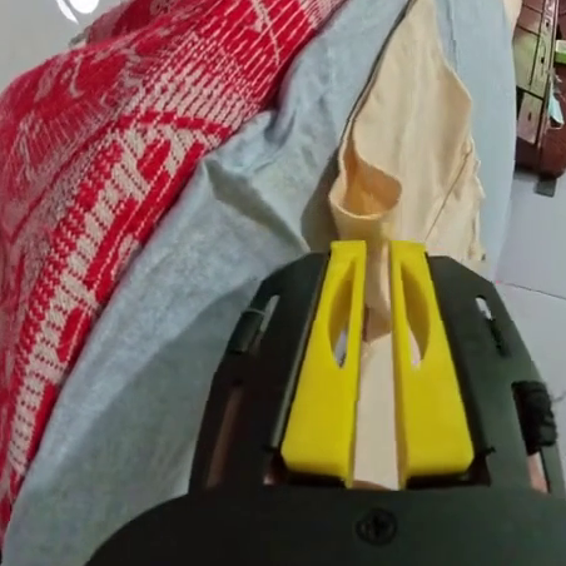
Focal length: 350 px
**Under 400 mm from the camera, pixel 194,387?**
yep

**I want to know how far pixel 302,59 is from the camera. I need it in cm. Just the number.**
21.1

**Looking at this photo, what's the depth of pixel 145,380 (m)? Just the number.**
0.198

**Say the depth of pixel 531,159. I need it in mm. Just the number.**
1579

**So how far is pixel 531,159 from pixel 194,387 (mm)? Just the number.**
2127

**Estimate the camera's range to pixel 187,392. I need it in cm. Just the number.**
22.2

